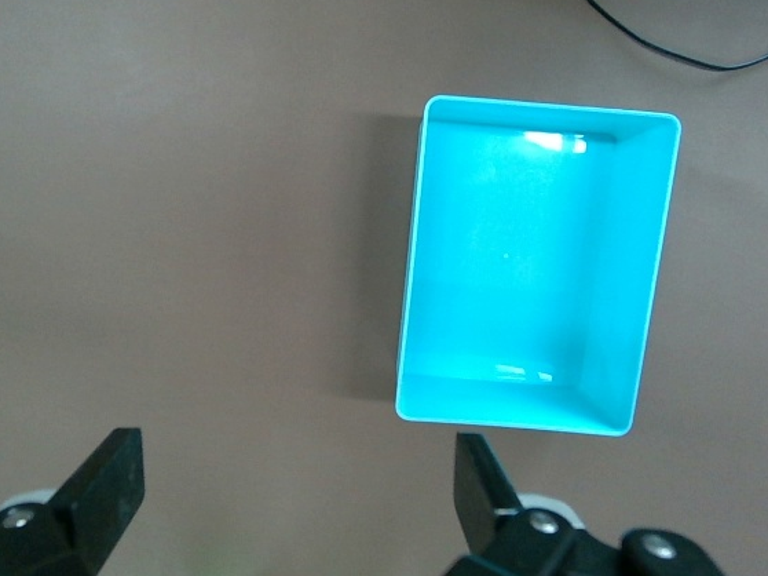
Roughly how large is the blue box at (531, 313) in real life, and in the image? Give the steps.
Physical size ≈ 32.0 cm
Endpoints: (521, 427), (552, 104)
Size in the image = √((552 - 521)² + (427 - 104)²) = 324 px
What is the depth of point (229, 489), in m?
0.663
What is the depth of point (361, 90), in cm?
59.2
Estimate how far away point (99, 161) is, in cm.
60.9
